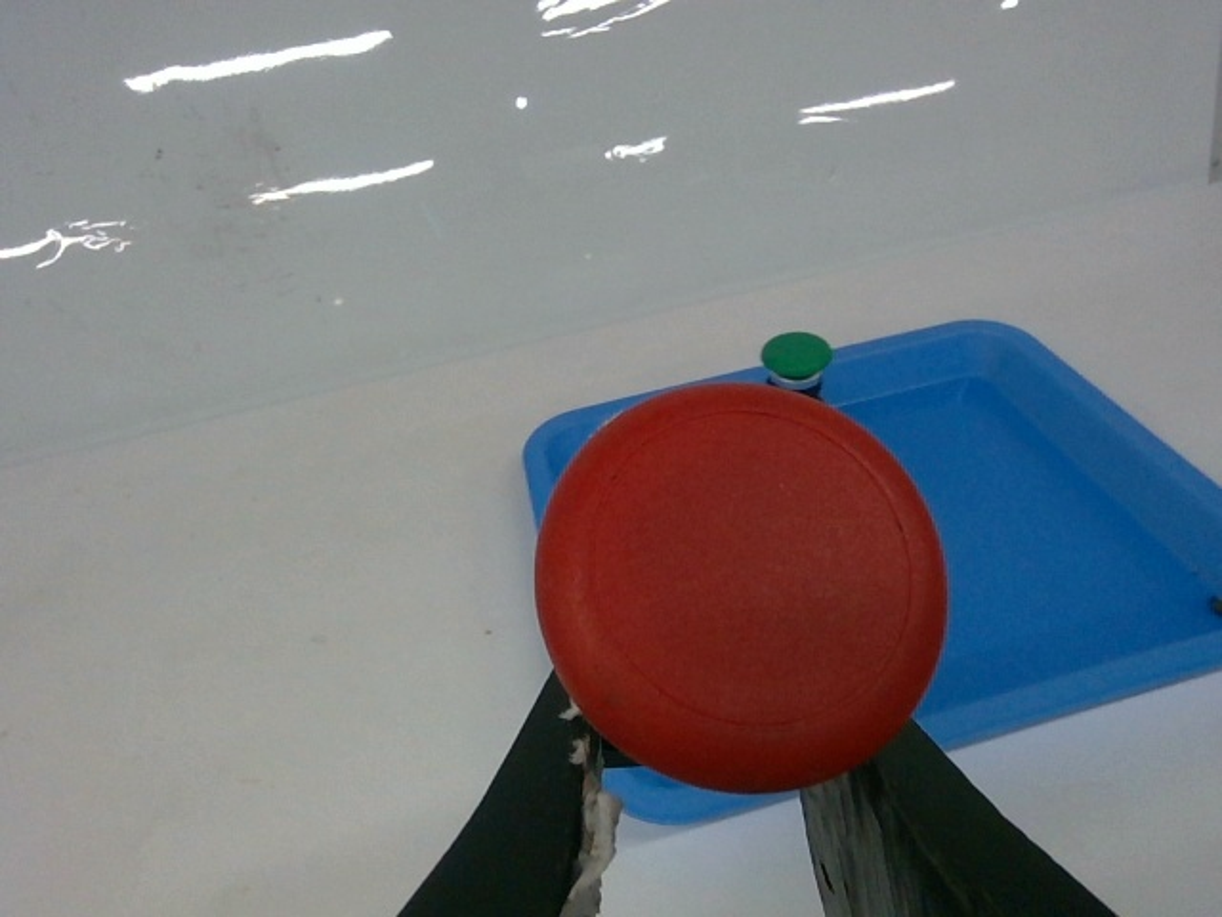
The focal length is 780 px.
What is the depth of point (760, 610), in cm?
6.4
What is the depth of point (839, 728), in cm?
6.2
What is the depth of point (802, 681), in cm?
6.3
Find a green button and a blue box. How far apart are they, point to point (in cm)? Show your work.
Green button: at (797, 354), depth ≈ 41.2 cm
Blue box: at (1032, 440), depth ≈ 45.1 cm
Difference across the image ≈ 15.2 cm
Depth difference = 45.1 - 41.2 = 3.9 cm
Total distance = √(difference across the image² + depth difference²) = √(15.2² + 3.9²) = 15.7 cm
